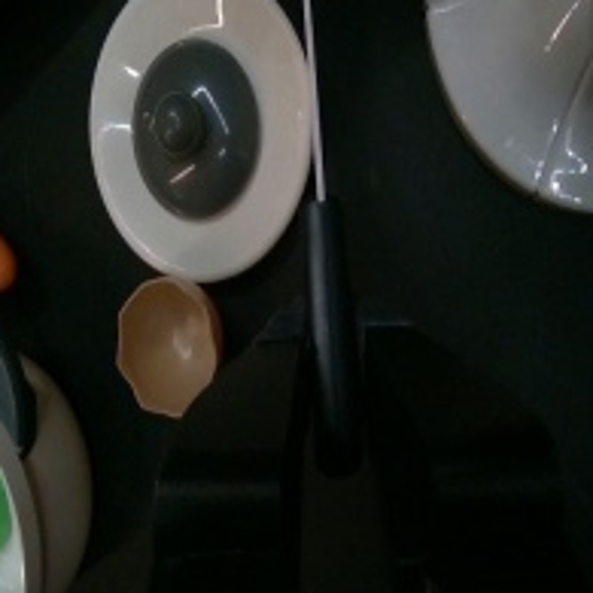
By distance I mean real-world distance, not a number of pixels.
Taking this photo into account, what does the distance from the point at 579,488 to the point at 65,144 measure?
0.229 m

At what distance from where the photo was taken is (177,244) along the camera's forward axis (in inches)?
7.23

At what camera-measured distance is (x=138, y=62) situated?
180 millimetres

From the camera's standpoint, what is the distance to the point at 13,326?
21.5 centimetres

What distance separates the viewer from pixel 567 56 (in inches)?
6.11

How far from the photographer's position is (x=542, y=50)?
156 millimetres

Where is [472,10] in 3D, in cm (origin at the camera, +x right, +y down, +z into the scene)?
(6.1, -7.5, 16.0)

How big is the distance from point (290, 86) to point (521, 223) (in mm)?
92

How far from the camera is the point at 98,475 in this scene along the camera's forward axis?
215mm

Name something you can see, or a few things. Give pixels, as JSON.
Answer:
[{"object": "brown cup", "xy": [165, 336]}, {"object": "cleaver", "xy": [314, 95]}, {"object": "white dish", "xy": [196, 117]}]

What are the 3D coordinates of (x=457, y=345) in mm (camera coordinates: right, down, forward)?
(60, 14, 179)

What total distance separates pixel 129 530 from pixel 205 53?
15.5 cm

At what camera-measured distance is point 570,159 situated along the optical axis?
0.159 m

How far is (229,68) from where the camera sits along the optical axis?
0.173 meters

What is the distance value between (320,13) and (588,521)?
173 mm
